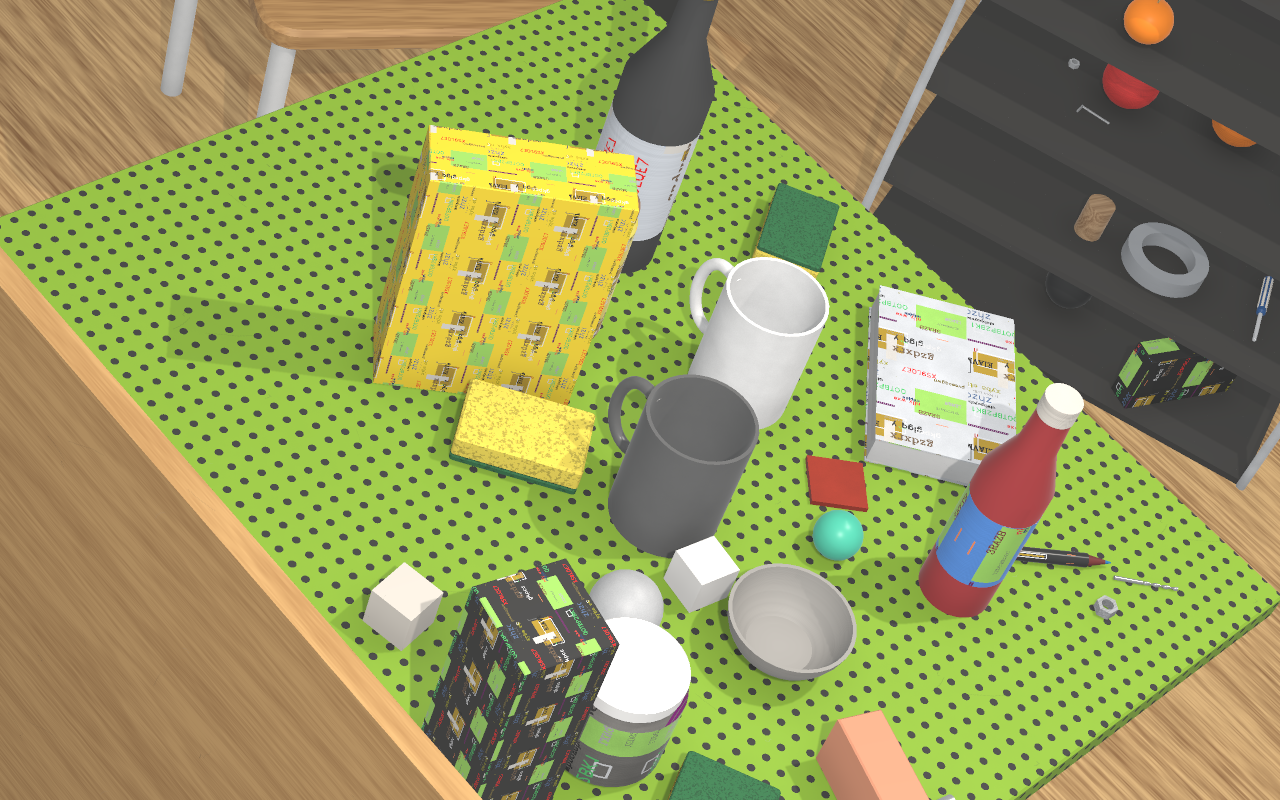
depth of the nut - 2.0 m
nearest to cam (the tile at (836, 483)|the jar at (633, 706)) - the jar
